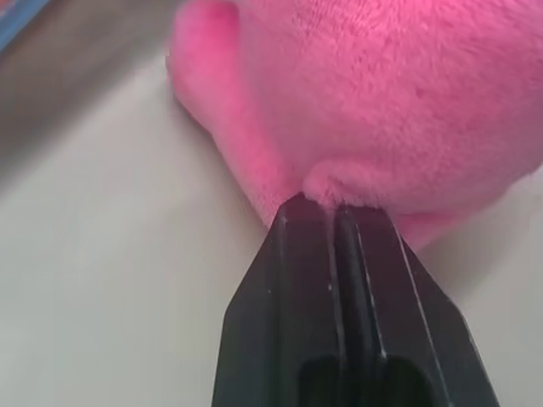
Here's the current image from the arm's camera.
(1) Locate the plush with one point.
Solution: (427, 26)
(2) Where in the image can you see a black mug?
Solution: not found
